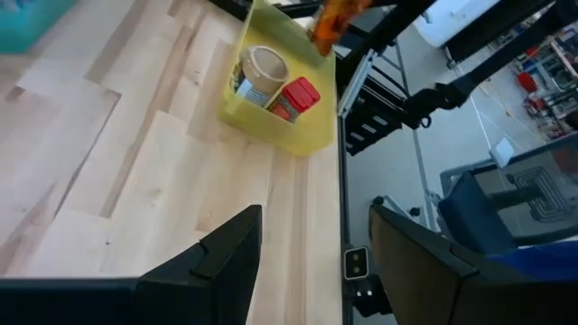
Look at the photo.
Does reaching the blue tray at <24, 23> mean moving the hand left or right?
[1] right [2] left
2

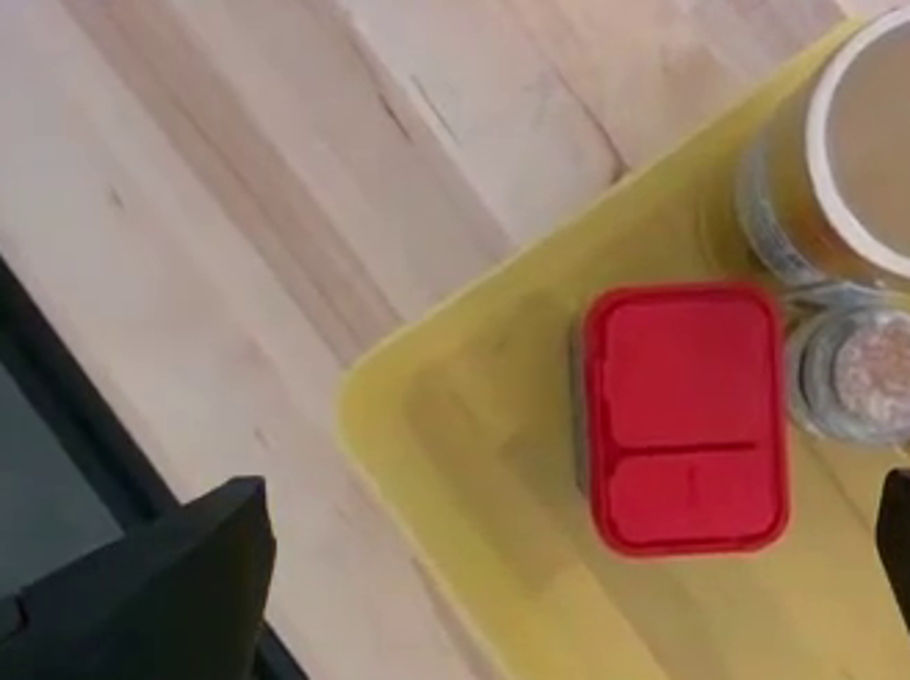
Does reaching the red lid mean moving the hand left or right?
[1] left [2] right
2

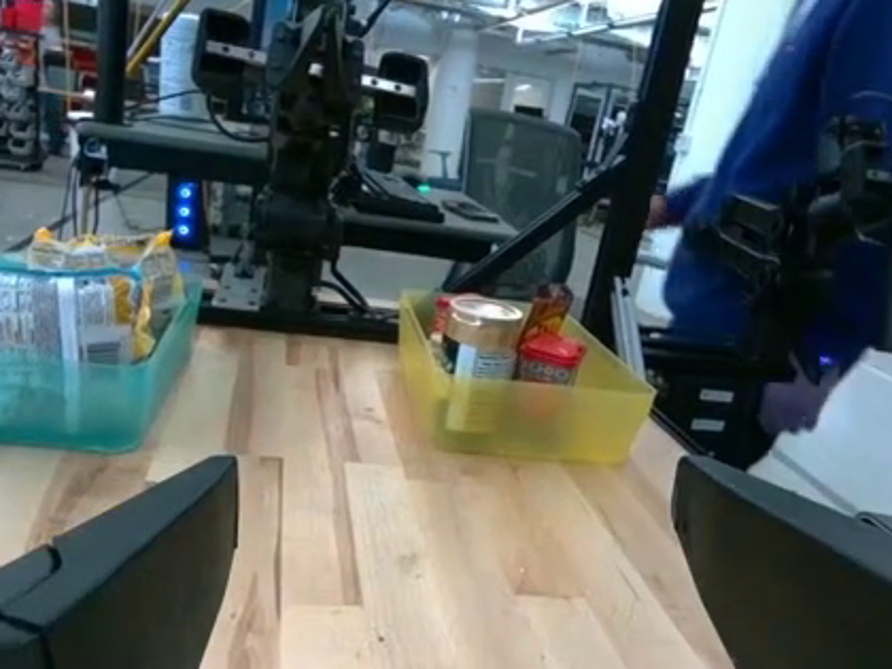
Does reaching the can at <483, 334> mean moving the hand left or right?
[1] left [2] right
2

